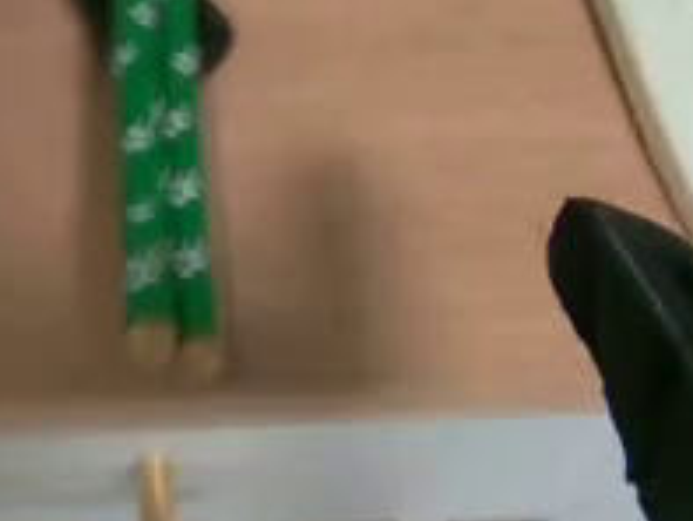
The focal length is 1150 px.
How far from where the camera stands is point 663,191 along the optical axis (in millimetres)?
242

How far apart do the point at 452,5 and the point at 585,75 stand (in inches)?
1.16

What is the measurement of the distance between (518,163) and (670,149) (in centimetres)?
2.7

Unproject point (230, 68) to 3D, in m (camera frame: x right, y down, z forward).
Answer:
(-0.023, -0.038, 0.231)

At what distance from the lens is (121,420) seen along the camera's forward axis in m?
0.200

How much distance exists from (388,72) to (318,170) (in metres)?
0.028

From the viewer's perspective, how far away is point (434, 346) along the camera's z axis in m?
0.219

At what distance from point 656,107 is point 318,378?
8.5 centimetres

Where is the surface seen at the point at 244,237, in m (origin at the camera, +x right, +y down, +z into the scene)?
(-0.019, -0.004, 0.217)

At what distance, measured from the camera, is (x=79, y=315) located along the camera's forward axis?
0.667 ft

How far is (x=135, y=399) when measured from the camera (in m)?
0.202

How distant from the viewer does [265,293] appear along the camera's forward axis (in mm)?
214

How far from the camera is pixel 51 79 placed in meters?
0.220

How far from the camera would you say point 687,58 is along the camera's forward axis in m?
0.248

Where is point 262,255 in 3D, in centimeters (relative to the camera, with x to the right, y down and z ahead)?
(-1.6, -0.1, 21.6)

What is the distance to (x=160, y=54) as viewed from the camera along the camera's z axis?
20.6 cm
